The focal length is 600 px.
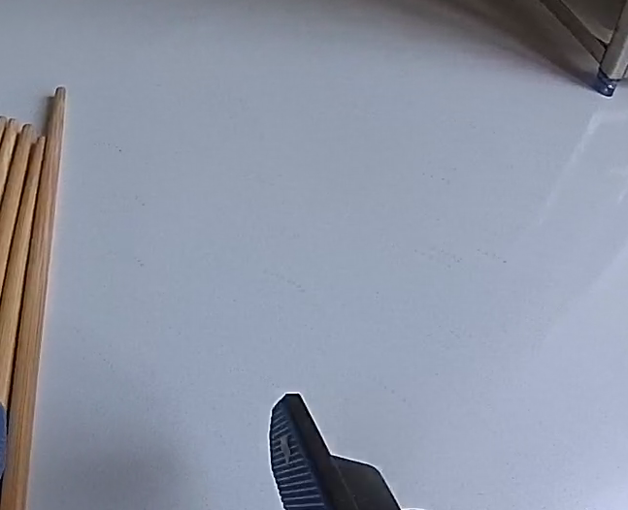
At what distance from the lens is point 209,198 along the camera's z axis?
0.197 m

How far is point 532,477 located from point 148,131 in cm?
17.5

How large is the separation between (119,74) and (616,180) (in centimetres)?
21.5

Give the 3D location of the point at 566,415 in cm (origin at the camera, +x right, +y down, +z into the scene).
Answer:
(8.1, 4.7, 17.0)

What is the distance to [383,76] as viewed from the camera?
248 millimetres

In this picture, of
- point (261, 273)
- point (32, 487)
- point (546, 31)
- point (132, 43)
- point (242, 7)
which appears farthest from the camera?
point (546, 31)

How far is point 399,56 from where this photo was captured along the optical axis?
10.18 inches

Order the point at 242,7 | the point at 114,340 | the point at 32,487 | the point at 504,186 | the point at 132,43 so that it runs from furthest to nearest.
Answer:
the point at 242,7, the point at 132,43, the point at 504,186, the point at 114,340, the point at 32,487

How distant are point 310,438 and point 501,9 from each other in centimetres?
27.8

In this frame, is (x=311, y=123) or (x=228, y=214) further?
(x=311, y=123)

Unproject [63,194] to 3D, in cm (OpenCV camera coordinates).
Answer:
(-8.5, -2.1, 19.0)

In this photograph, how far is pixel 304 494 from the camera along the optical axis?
9.9 cm

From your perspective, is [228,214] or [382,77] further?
[382,77]

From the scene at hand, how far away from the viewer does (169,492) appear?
0.140 m

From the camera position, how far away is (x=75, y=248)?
0.178 meters

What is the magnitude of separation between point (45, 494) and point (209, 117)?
146 mm

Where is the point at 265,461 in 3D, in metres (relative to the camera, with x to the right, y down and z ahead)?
(-0.011, 0.053, 0.150)

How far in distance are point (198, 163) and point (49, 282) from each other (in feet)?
0.222

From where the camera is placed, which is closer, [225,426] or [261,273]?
[225,426]

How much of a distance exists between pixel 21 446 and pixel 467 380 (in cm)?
12.7

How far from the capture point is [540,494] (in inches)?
6.07

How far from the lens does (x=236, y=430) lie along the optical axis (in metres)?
0.153

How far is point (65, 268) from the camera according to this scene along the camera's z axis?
6.84 inches
